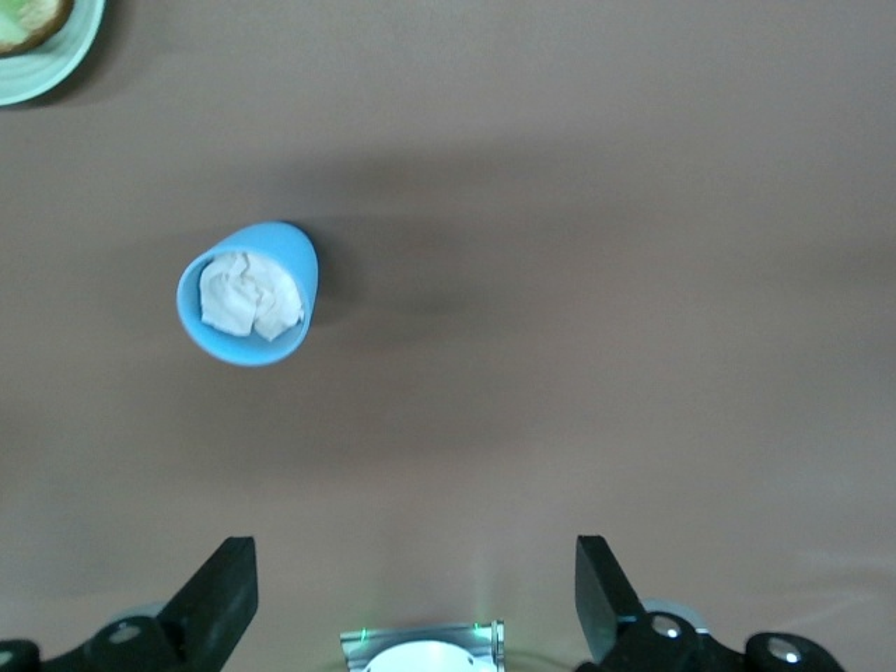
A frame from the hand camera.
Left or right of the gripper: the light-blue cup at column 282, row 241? In this image, the light-blue cup at column 282, row 241 sits on the gripper's left.
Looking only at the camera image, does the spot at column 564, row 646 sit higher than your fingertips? No.
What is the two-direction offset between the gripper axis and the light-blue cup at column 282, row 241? The alignment correction needed for the light-blue cup at column 282, row 241 in the tool frame is 10.4 cm to the left and 11.2 cm up.
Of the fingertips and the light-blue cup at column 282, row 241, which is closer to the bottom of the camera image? The fingertips are closer to the bottom edge than the light-blue cup at column 282, row 241.
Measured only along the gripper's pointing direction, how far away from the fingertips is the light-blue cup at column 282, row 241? The light-blue cup at column 282, row 241 lies ahead of the gripper tips, along the gripper axis, by 20.8 cm.
